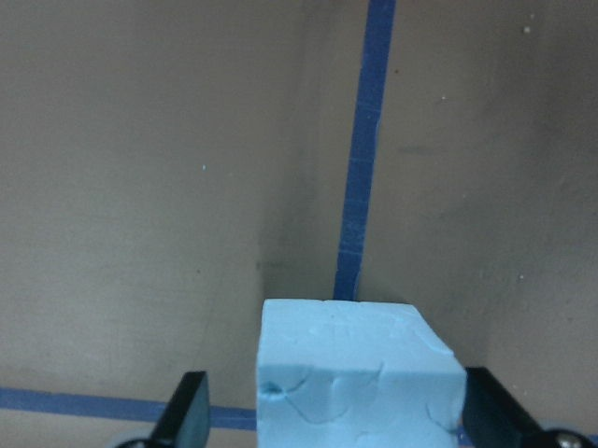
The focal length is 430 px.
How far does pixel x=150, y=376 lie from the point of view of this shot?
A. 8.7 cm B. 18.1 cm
B.

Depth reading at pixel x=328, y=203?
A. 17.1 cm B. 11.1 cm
A.

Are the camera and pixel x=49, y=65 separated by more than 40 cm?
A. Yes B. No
B.

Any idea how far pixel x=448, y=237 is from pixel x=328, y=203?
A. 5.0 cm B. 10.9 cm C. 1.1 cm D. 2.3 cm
A.

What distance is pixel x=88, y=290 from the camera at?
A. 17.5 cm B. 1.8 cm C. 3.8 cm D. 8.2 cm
A.

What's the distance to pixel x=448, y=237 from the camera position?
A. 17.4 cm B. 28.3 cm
A.

